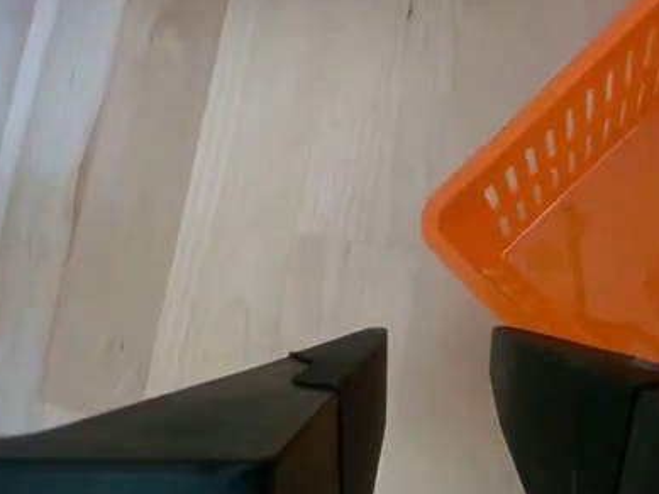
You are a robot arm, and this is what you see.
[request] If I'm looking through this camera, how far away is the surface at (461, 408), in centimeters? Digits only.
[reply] 17.4
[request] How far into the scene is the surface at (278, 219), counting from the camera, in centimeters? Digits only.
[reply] 20.8
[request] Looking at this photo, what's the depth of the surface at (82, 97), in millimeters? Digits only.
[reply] 249
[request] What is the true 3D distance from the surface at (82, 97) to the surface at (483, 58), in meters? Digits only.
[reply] 0.170
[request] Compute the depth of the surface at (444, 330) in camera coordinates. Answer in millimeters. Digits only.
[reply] 181
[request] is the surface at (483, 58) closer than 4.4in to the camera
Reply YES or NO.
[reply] NO
